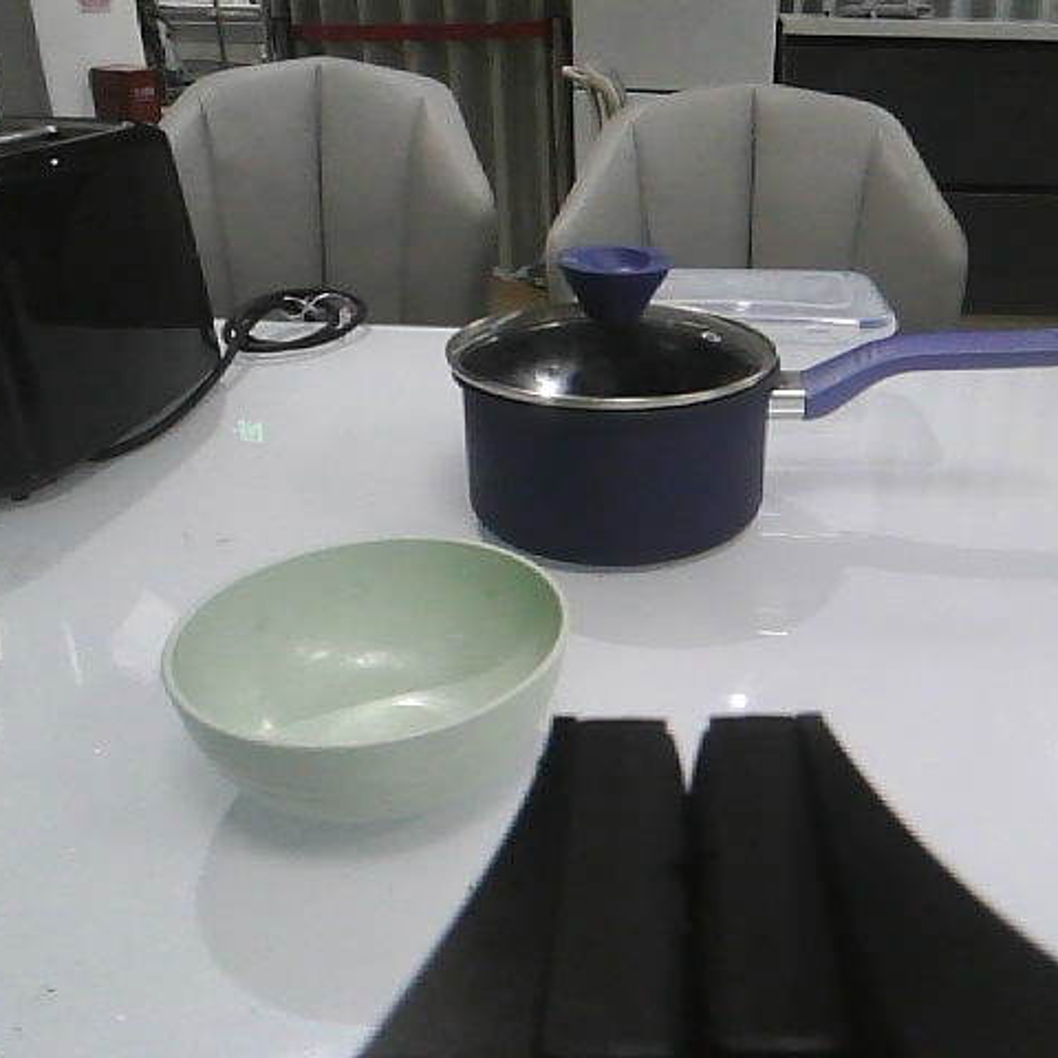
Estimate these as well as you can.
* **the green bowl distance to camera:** 0.454 metres
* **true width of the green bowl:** 0.126 metres
